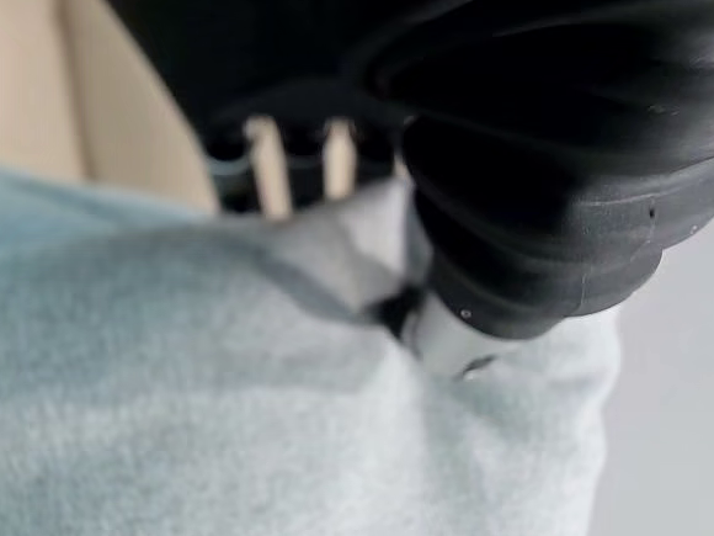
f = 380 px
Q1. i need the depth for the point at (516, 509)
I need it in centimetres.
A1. The camera is 9.0 cm from the point at (516, 509).

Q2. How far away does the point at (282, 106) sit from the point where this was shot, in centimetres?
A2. 9.2 cm.

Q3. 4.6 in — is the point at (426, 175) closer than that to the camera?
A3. Yes

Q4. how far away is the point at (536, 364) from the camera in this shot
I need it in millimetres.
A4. Maybe 98 mm.

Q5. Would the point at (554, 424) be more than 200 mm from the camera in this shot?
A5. No

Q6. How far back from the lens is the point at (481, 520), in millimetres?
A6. It's 88 mm away.

